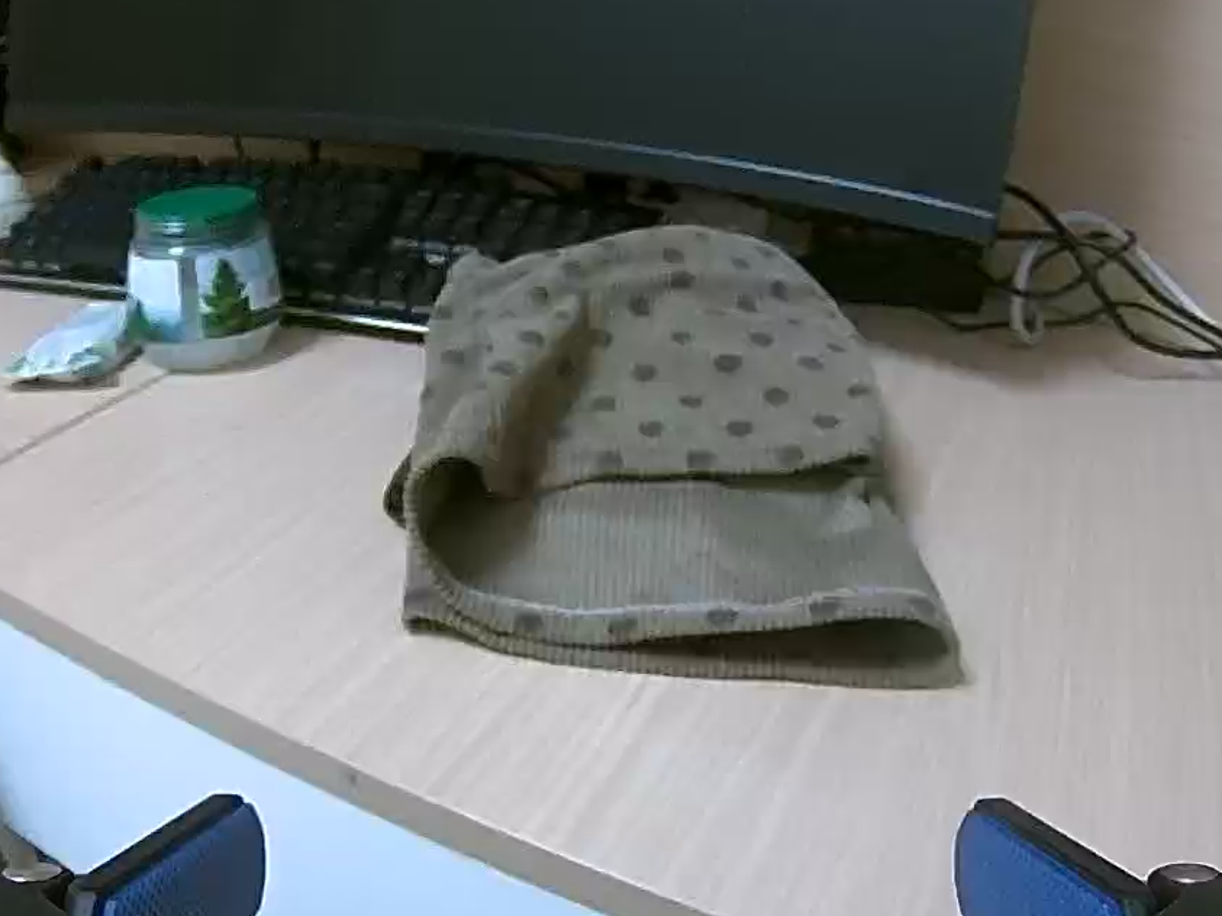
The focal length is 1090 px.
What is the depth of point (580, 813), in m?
0.275
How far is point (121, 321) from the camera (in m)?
0.495
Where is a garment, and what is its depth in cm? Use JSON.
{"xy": [647, 460], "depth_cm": 35.4}
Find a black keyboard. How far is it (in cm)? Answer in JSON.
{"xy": [366, 244], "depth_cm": 55.6}
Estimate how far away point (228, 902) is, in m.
0.116
